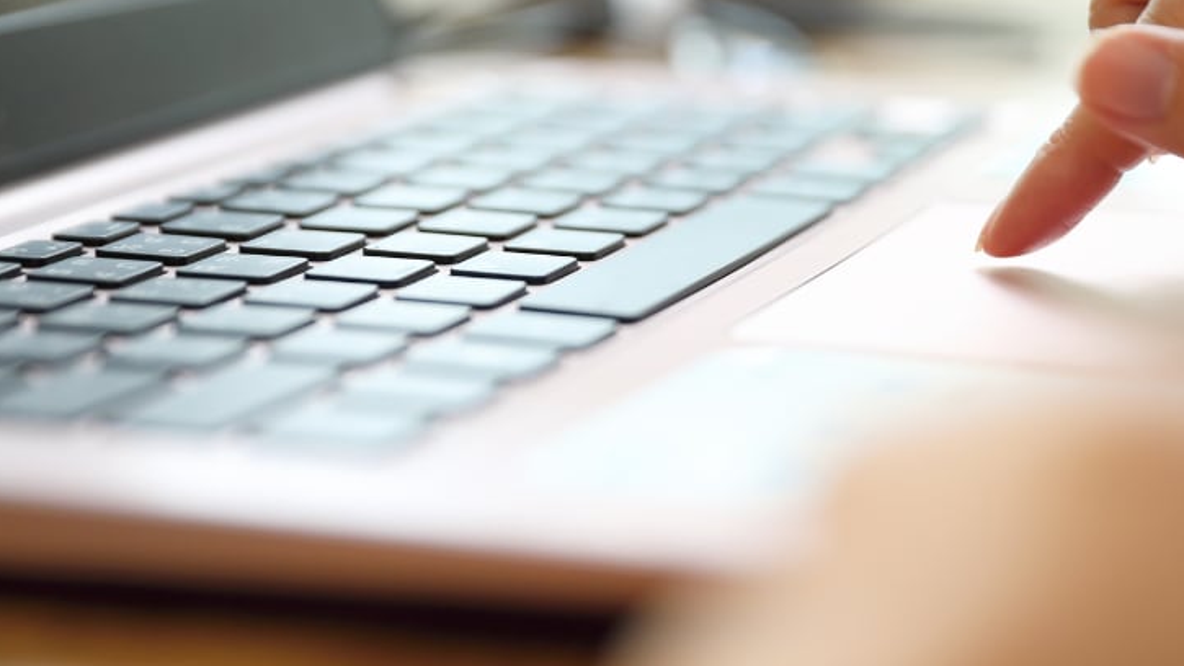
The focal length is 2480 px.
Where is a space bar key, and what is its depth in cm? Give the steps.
Location: (678, 257)
Opposite edges: (526, 307), (828, 206)
Apparent size = √((828 − 526)² + (307 − 206)²) = 318 px
True size ≈ 5.2 cm
Depth = focal length × true size / apparent size = 2480 × 5.2 / 318 = 40.6 cm
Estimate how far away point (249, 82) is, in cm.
54.1
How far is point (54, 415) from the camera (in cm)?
32.9
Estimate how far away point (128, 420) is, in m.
0.328
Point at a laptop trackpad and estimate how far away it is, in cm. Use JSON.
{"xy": [1049, 293], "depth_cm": 39.3}
